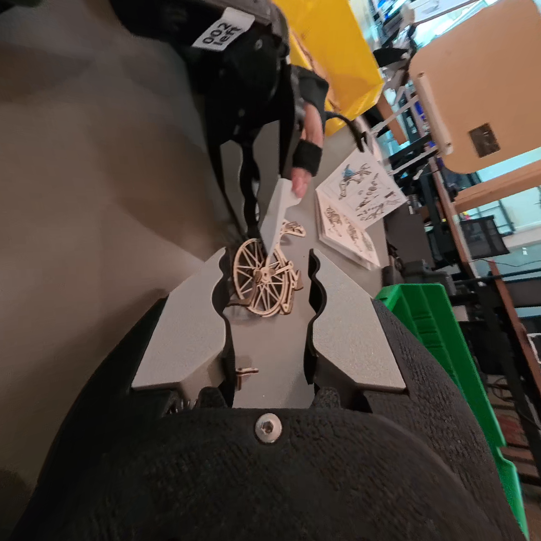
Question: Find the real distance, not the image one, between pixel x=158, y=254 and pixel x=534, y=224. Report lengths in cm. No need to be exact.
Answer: 685 centimetres

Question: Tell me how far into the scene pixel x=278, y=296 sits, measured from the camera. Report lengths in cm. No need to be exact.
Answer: 21 centimetres

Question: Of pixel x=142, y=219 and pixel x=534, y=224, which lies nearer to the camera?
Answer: pixel x=142, y=219

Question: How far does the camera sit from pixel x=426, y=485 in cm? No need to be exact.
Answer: 4 centimetres

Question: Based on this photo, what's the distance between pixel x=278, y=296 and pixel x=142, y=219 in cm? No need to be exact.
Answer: 12 centimetres

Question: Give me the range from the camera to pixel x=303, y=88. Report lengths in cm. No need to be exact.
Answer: 18 centimetres

